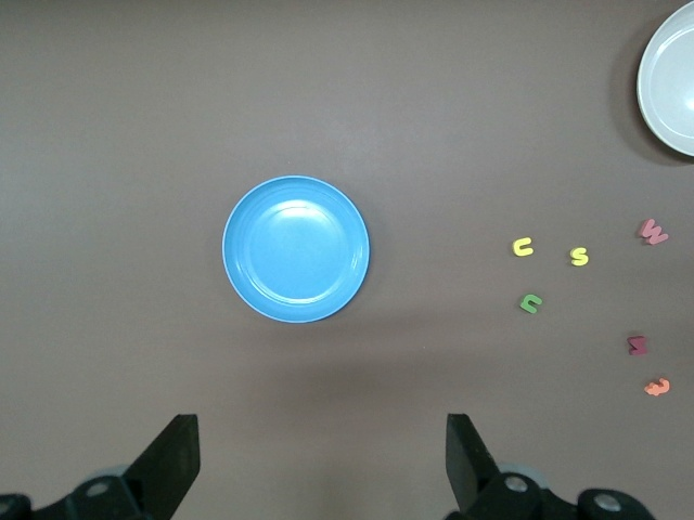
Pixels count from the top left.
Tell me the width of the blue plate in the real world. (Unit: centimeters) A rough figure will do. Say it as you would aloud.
Twenty centimetres.
